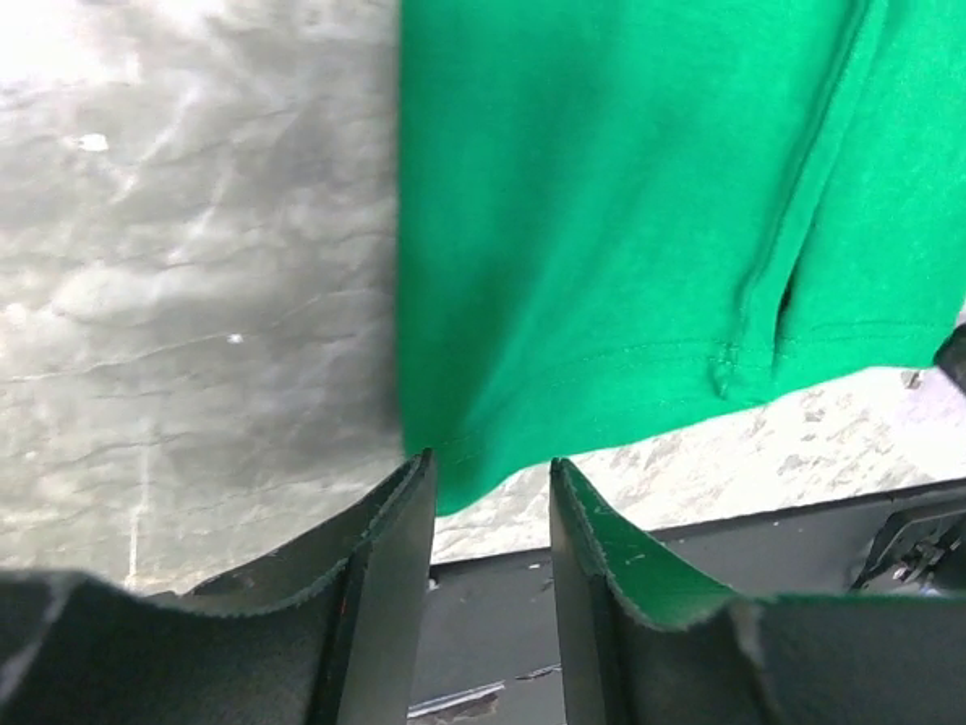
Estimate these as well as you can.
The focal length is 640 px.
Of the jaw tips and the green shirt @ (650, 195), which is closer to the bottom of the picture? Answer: The jaw tips.
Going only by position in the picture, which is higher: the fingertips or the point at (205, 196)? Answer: The point at (205, 196).
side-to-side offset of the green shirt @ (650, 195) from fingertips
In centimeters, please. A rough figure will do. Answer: Right by 4cm.
